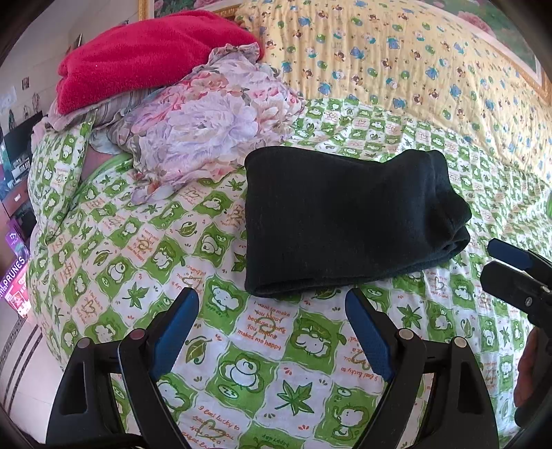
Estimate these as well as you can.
Q: Looking at this photo, what's the depth of the folded black pants @ (x=344, y=221)? No need to be exact.
A: Approximately 0.16 m.
Q: How far is the floral cloth @ (x=210, y=131) from where the picture was taken? No need to be exact.
A: Approximately 0.32 m.
Q: Measure the green checked bedspread @ (x=261, y=348) to the folded black pants @ (x=344, y=221), straight line. No need to be exact.
A: Approximately 0.12 m.
